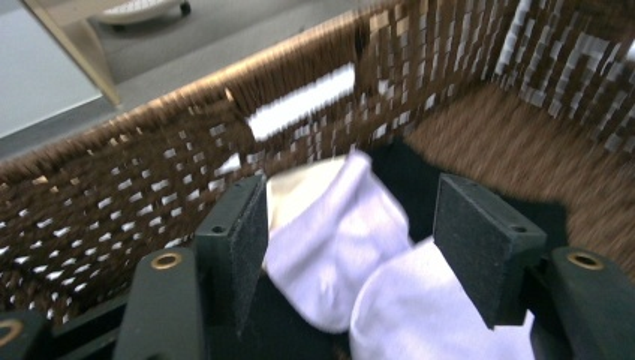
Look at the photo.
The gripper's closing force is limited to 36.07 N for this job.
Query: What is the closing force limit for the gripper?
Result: The closing force limit is 36.07 N.
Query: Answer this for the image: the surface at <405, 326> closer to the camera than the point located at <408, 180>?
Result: yes
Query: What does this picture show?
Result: A dark two-fingered gripper is held over pale and dark fabric inside a brown woven basket.
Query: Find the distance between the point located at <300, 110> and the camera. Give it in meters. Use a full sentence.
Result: Relative to the camera, the point located at <300, 110> sits at a depth of 0.206 m.
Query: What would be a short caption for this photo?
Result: Gripper above fabric in a woven basket
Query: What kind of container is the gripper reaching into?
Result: A brown woven basket
